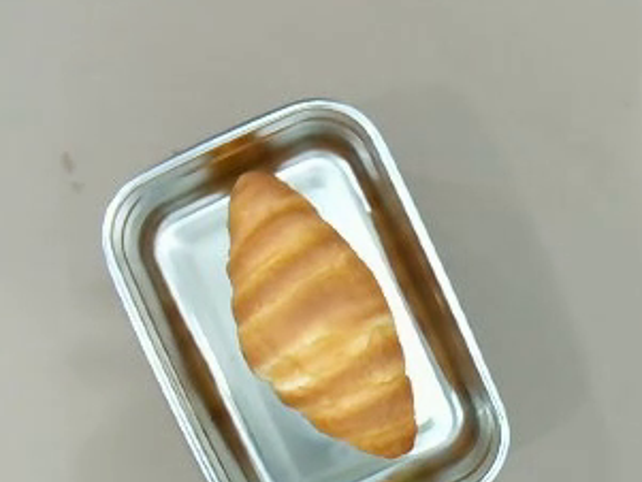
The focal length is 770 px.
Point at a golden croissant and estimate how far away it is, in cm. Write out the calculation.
Pixel: (312, 316)
Edges: (274, 177), (346, 440)
Size in the image = √((346 - 274)² + (440 - 177)²) = 273 px
True size ≈ 12.4 cm
Depth = focal length × true size / size in the image = 770 × 12.4 / 273 = 35.0 cm
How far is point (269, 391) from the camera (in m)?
0.370
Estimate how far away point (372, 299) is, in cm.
33.5
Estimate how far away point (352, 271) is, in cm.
33.4
